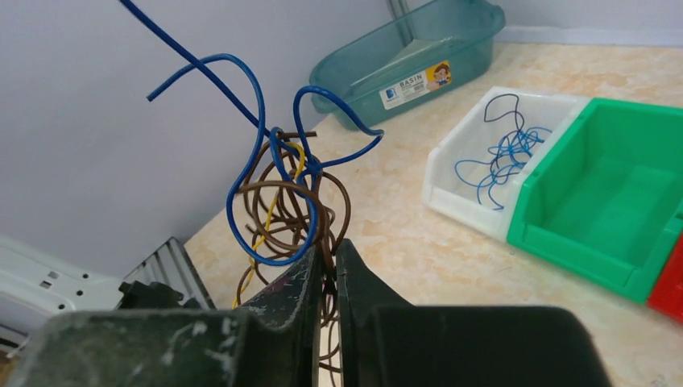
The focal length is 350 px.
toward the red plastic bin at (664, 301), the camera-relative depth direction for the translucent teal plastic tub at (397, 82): closer
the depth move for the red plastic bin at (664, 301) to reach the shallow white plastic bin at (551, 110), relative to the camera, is farther
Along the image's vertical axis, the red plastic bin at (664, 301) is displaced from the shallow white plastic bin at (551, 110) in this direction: down.
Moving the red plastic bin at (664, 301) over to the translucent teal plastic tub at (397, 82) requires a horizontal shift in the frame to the left.
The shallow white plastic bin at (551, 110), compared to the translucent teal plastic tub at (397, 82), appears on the right side in the image.
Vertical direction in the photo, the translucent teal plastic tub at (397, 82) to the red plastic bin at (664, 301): down.
